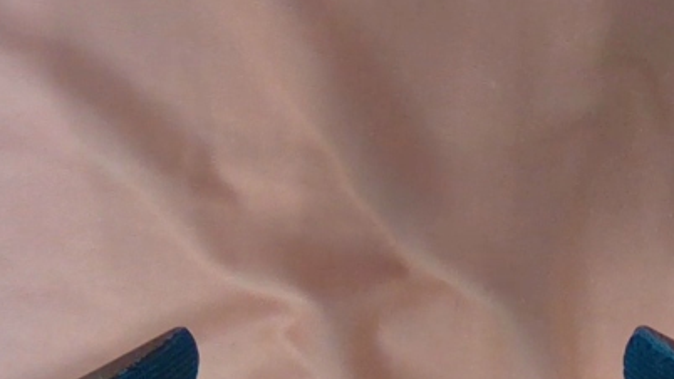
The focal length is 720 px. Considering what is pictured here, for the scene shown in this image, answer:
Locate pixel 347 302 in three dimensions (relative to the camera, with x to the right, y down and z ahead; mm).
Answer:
(3, 31, 197)

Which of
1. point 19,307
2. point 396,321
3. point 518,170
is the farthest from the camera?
point 19,307

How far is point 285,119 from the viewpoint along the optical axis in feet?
0.60

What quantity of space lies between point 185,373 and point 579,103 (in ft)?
0.35

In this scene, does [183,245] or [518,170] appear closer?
[518,170]

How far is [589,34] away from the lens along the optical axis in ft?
0.53

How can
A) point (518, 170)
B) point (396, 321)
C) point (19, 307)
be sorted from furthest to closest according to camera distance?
point (19, 307)
point (396, 321)
point (518, 170)

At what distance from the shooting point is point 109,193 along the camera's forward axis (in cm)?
20.1

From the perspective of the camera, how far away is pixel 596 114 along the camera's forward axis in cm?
16.7

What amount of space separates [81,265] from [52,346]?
0.03 meters

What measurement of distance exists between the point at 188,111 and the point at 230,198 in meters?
0.02

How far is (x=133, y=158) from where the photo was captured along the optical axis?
0.20 meters

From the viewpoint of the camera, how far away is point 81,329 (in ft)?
0.72

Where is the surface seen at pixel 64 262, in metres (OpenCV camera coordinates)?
(-0.076, 0.021, 0.211)

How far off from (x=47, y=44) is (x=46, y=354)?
0.09 m

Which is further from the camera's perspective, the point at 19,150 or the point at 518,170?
the point at 19,150

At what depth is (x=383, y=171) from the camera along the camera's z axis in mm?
183

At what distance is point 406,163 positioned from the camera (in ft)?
0.59

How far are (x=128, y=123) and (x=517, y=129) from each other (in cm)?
9.8

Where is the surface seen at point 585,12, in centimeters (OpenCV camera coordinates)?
(5.6, -4.0, 16.0)

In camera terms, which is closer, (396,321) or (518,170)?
(518,170)

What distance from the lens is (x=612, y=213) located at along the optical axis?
0.17 metres

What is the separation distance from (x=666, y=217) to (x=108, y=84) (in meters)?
0.14
